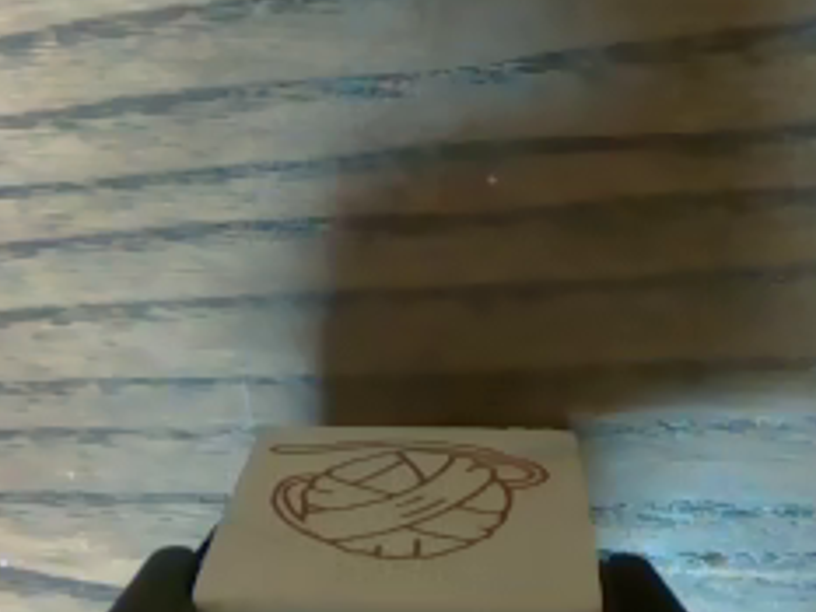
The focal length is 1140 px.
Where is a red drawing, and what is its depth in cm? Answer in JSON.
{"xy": [404, 501], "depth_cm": 9.5}
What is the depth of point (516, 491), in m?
0.096
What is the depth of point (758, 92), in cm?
10.4
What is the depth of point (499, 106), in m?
0.109
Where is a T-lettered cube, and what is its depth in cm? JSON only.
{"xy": [397, 592], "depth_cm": 8.0}
